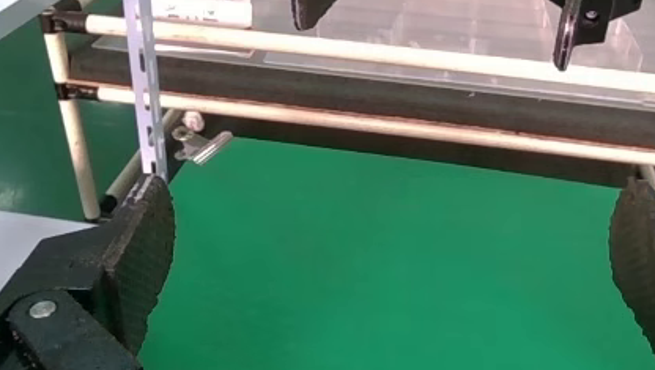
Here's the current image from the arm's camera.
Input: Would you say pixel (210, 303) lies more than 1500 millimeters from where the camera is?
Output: No.
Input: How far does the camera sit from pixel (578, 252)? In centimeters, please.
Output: 69.5
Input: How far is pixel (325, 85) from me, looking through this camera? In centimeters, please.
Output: 101.4
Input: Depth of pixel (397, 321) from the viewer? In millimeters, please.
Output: 618
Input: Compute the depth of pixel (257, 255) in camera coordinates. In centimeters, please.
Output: 68.2
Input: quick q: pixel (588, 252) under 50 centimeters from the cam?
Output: No.
